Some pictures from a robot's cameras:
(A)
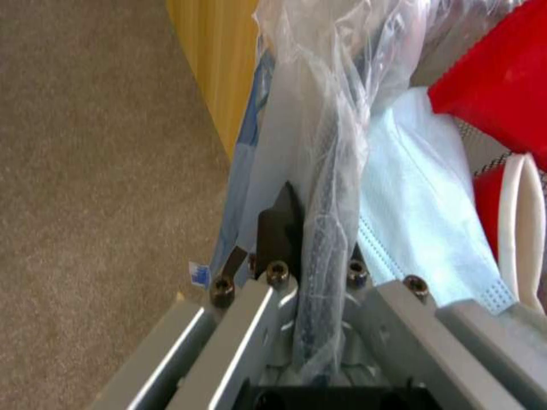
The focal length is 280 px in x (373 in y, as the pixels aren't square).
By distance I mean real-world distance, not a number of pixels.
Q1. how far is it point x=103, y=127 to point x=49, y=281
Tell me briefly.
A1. I get 0.210 m.

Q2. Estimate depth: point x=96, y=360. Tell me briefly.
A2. Roughly 0.367 m.

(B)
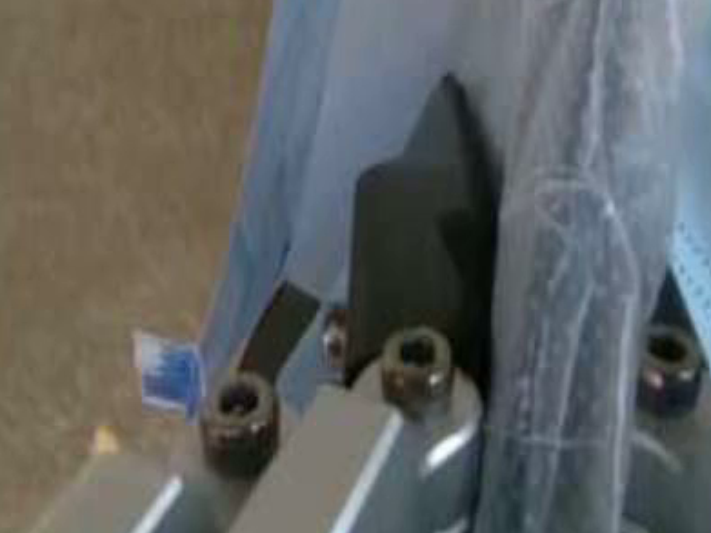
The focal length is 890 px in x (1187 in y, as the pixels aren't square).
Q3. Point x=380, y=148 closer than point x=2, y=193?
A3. Yes

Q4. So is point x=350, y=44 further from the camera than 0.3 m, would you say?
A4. No

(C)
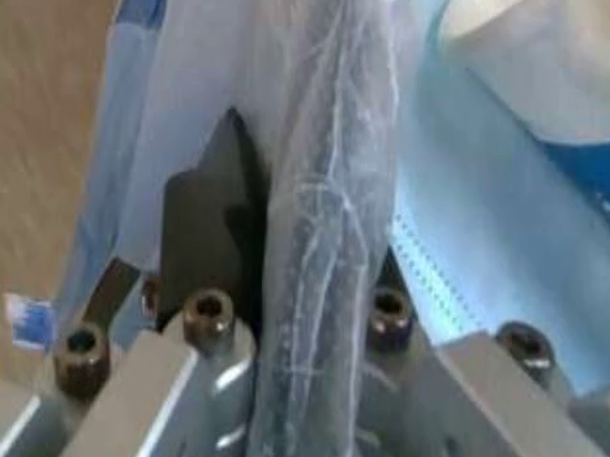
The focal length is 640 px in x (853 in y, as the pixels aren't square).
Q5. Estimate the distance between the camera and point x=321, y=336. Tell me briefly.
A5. Estimated at 0.103 m.

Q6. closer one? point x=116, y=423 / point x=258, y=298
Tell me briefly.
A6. That's point x=116, y=423.

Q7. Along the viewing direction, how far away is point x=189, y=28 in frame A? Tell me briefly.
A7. Roughly 0.529 m.

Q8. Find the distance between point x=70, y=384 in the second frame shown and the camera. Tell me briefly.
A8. Roughly 0.500 m from the viewpoint.

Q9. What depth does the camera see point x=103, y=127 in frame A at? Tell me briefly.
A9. Depth: 0.486 m.

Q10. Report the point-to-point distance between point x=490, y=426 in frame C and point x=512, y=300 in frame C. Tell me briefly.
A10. approx 0.094 m

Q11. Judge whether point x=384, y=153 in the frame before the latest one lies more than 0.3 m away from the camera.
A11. No

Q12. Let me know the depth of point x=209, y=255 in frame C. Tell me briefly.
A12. About 0.112 m from the camera.

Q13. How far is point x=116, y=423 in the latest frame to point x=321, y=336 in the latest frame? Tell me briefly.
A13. 0.036 m or so.

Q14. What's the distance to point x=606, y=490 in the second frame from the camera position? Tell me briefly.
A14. Maybe 0.098 m.

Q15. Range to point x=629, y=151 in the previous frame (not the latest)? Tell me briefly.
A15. Depth: 0.100 m.

